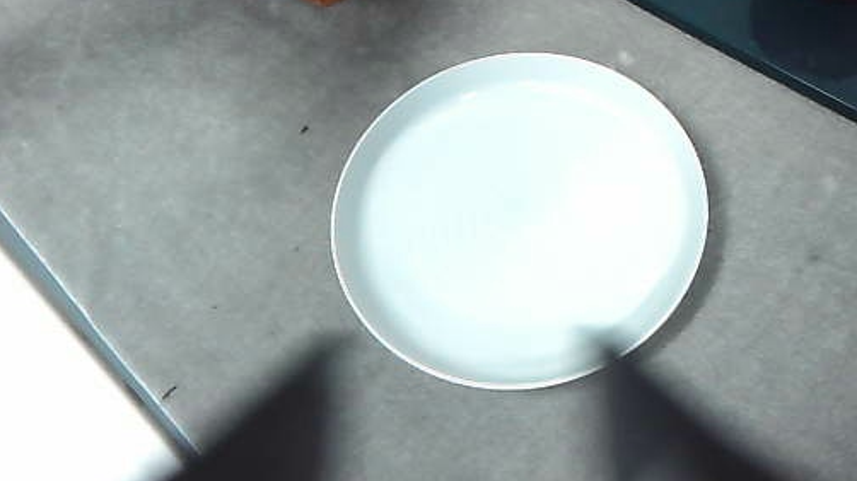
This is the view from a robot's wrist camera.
**In the real world, how wide is the plate at (519, 215)?**
Just about 18.5 centimetres.

**Where along the depth axis is the plate at (519, 215), counting from the camera?**
Around 39.2 centimetres.

